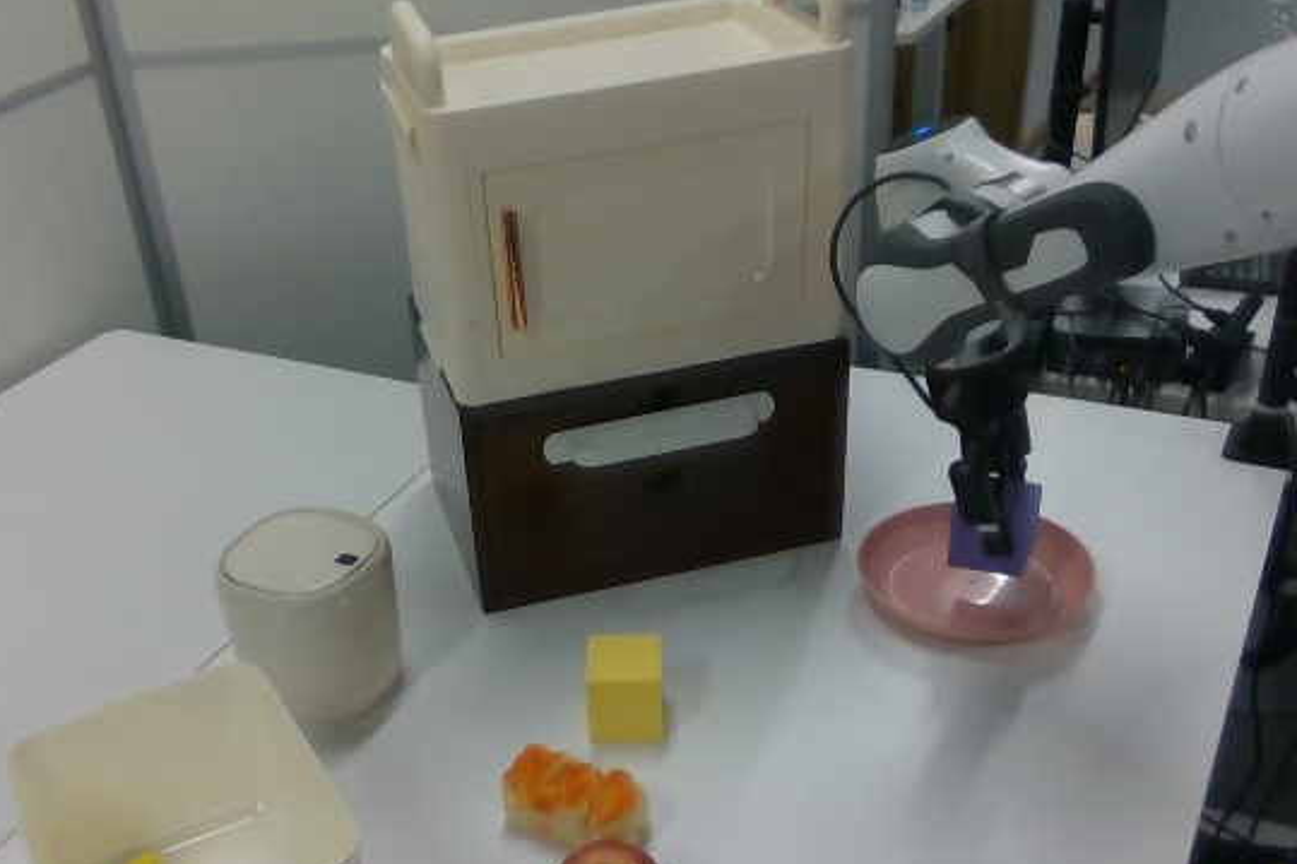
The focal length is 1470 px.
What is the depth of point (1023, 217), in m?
0.885
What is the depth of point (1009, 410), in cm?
115.6
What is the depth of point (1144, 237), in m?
0.832
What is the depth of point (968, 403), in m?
1.155
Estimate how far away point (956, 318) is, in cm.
96.9
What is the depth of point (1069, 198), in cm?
85.4
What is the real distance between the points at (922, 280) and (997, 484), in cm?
27.7
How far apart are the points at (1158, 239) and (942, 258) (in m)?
0.151
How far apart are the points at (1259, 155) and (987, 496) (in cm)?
43.8
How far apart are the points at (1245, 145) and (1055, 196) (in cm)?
12.1
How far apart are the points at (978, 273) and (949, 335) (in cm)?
6.5
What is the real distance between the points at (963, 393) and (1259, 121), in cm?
41.3
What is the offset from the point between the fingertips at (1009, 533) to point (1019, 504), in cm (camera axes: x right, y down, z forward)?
1.3, -2.5, 1.6
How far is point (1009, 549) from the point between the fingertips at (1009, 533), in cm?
3.6
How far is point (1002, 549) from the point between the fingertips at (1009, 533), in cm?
4.3
